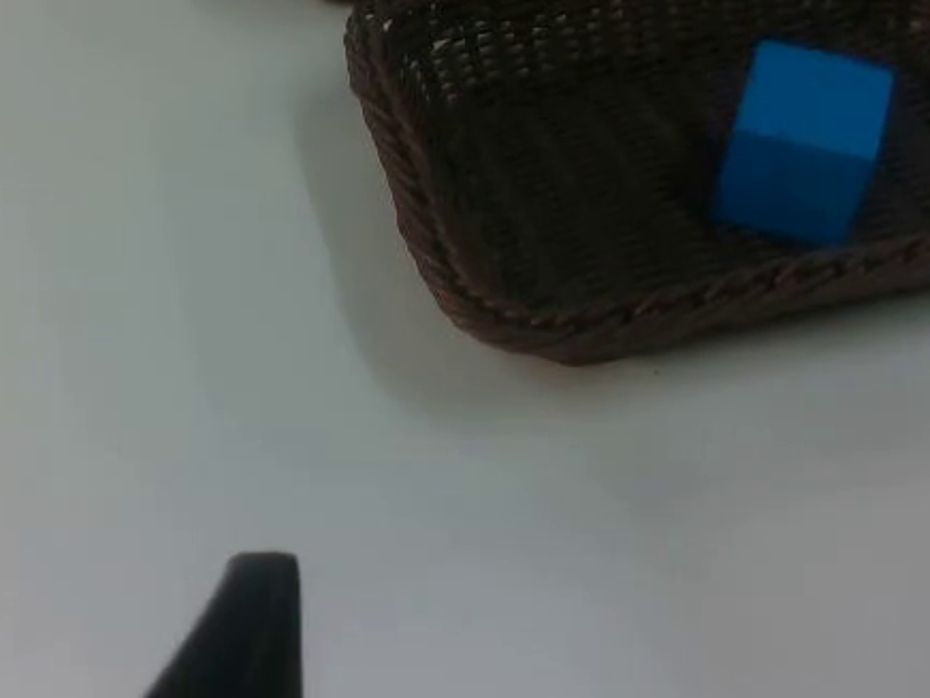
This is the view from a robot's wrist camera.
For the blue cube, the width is 4.9cm.
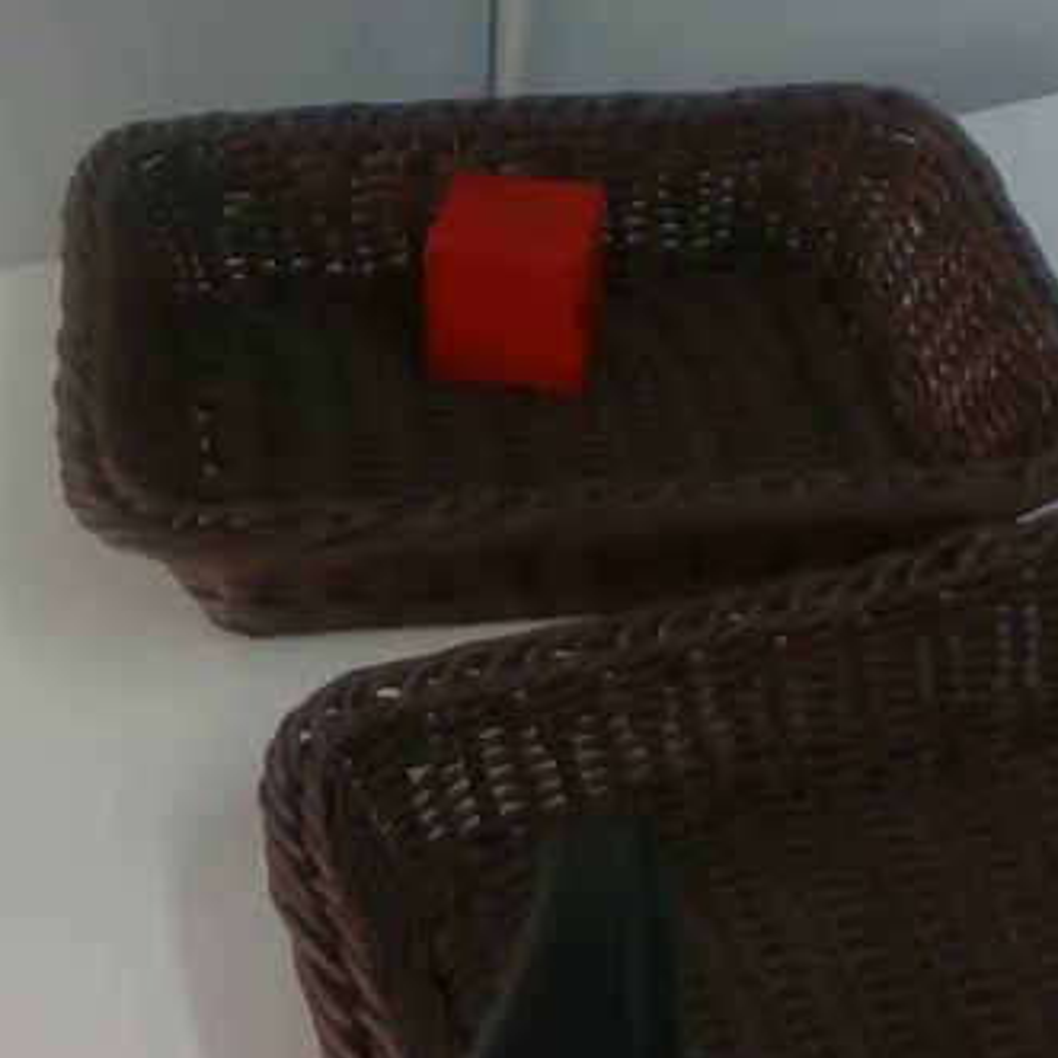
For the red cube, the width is 5.4cm.
